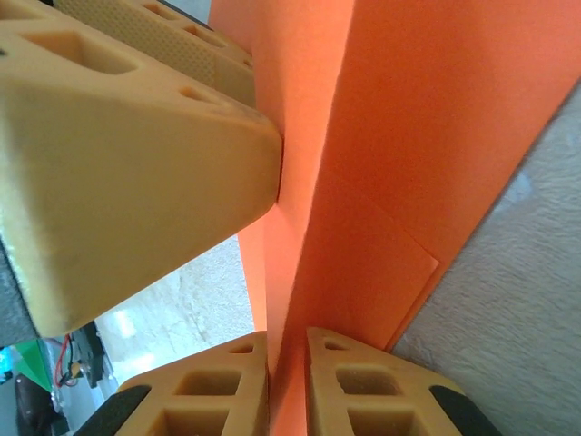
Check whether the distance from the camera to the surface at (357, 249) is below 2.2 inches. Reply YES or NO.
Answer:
NO.
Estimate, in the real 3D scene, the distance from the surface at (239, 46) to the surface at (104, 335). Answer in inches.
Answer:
The distance separating the surface at (239, 46) and the surface at (104, 335) is roughly 12 inches.
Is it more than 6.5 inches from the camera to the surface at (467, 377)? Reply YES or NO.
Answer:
NO.
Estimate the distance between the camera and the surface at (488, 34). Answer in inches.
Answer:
Along the camera's viewing axis, the surface at (488, 34) is 2 inches out.
